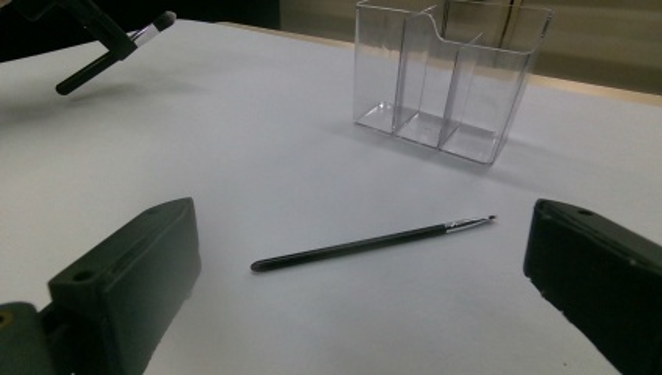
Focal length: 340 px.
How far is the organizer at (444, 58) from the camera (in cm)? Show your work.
Real size ≈ 12.5 cm
Edge pixels: (356, 37), (522, 88)
Size in pixels = √((522 - 356)² + (88 - 37)²) = 174 px
Distance = focal length · real size / size in pixels = 340 · 12.5 / 174 = 24.4 cm
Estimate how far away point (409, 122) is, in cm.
27.9
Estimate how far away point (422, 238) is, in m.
0.204
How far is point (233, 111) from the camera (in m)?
0.340
